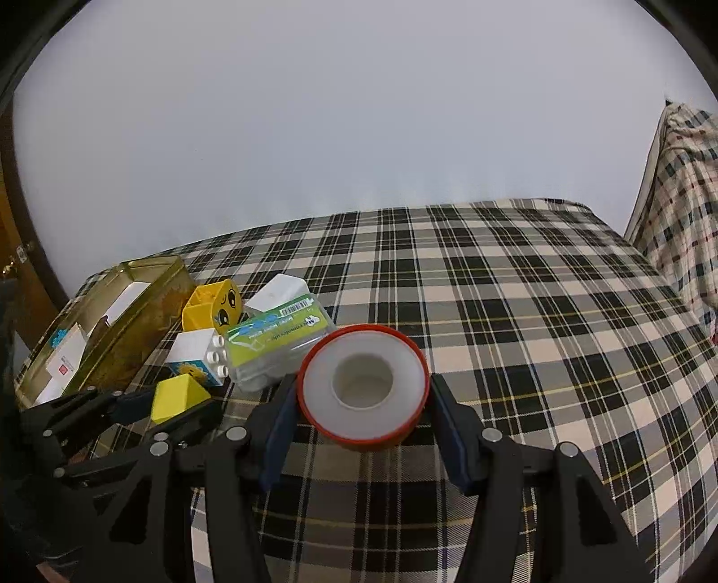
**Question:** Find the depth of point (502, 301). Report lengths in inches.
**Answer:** ~8 inches

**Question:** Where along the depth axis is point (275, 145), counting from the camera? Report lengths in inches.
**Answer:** ~13 inches

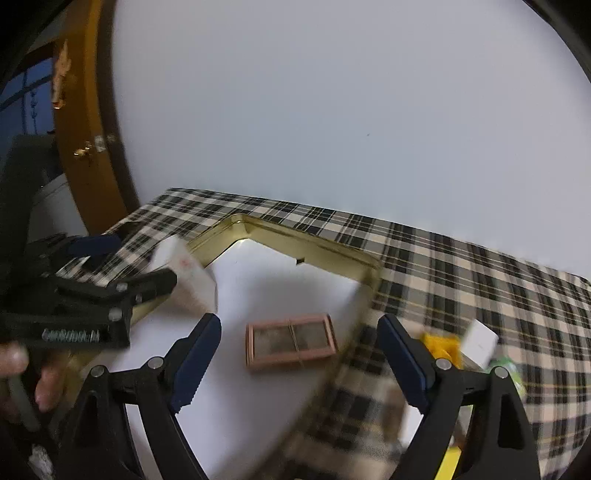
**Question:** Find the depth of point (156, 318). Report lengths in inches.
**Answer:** ~8 inches

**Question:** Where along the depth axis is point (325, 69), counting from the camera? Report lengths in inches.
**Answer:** ~10 inches

